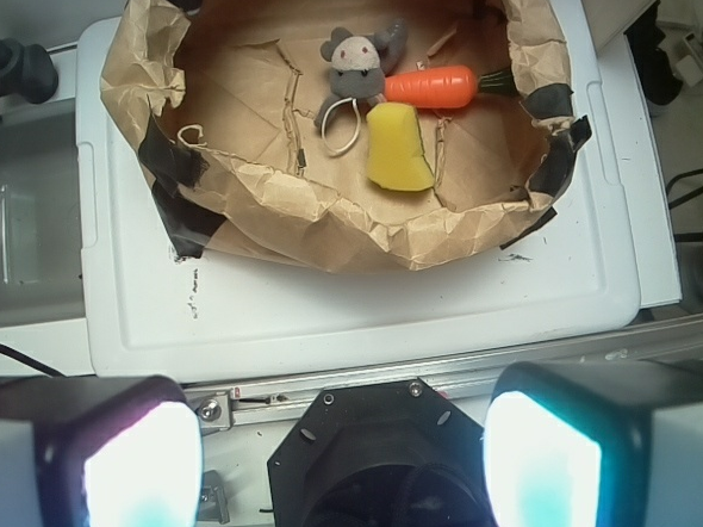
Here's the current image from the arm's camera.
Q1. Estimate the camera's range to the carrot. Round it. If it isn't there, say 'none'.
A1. 28 cm

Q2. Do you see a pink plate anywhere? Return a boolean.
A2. false

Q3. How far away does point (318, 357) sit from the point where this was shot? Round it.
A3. 28 cm

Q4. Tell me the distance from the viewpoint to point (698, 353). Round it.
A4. 30 cm

